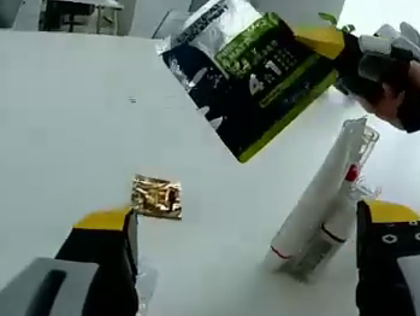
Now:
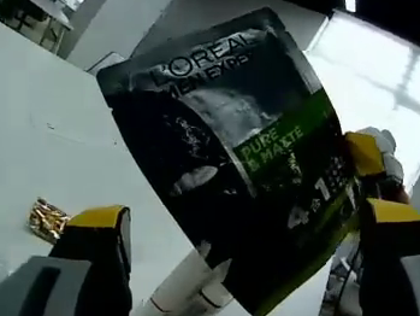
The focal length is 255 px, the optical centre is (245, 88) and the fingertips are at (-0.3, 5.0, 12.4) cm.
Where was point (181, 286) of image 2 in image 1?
[300, 226]
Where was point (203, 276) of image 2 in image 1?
[325, 210]
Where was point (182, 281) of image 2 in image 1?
[301, 221]
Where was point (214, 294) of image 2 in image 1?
[339, 228]
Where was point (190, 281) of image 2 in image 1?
[309, 219]
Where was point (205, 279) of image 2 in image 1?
[326, 212]
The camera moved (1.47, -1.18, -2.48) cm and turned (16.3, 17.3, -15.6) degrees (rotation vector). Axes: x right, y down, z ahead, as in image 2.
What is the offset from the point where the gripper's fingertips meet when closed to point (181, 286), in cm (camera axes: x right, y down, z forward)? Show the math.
Same point in image 1: (300, 226)
Lens distortion: too large to triangulate
Estimated depth ≈ 18.1 cm
Right of the camera ≈ -6.1 cm
Down from the camera ≈ 18.6 cm
Offset = (right, down, depth) - fingertips = (-6.1, 18.6, 18.1) - (-0.3, 5.0, 12.4) = (-5.8, 13.6, 5.7) cm
Would closing now pinch that exact spot? no
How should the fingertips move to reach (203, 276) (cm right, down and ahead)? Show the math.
Same point in image 1: (325, 210)
Lens distortion: too large to triangulate
Estimated depth ≈ 19.0 cm
Right of the camera ≈ -3.9 cm
Down from the camera ≈ 17.7 cm
Offset = (right, down, depth) - fingertips = (-3.9, 17.7, 19.0) - (-0.3, 5.0, 12.4) = (-3.6, 12.7, 6.6) cm
Would closing now pinch that exact spot? no
